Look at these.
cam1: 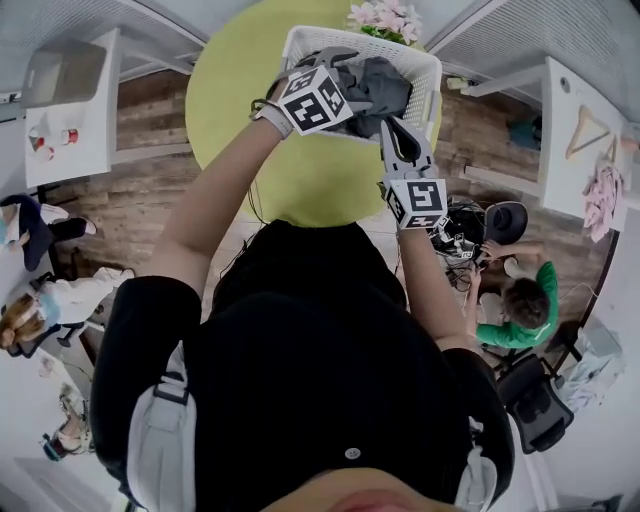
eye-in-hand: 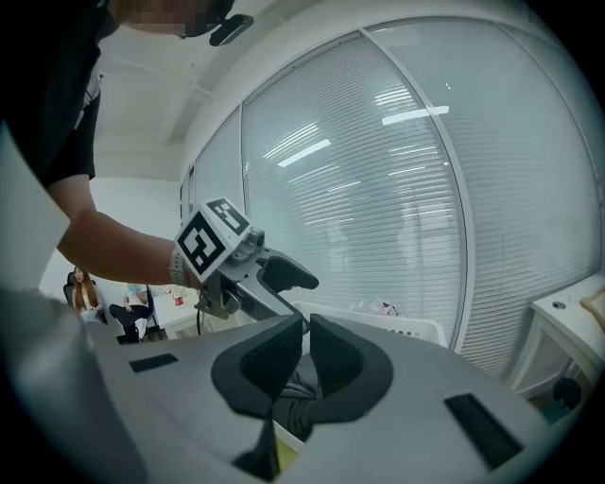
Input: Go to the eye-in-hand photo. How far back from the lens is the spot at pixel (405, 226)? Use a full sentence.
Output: The range from the camera to the spot at pixel (405, 226) is 18.3 inches.
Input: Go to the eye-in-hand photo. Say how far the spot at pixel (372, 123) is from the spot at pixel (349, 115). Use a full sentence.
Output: A string stretched from the spot at pixel (372, 123) to the spot at pixel (349, 115) would measure 4.8 inches.
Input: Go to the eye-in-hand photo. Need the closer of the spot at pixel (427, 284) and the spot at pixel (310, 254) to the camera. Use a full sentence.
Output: In the depth comparison of the spot at pixel (427, 284) and the spot at pixel (310, 254), the closer one is the spot at pixel (427, 284).
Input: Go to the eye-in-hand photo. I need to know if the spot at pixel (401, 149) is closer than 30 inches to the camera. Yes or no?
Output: Yes
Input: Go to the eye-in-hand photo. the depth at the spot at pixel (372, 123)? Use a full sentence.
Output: The range from the camera to the spot at pixel (372, 123) is 18.3 inches.
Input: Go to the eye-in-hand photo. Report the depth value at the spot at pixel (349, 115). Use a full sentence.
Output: Judging by eye, the spot at pixel (349, 115) is 20.1 inches from the camera.
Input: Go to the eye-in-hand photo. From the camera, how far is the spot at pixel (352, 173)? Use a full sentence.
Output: The spot at pixel (352, 173) has a depth from the camera of 21.6 inches.
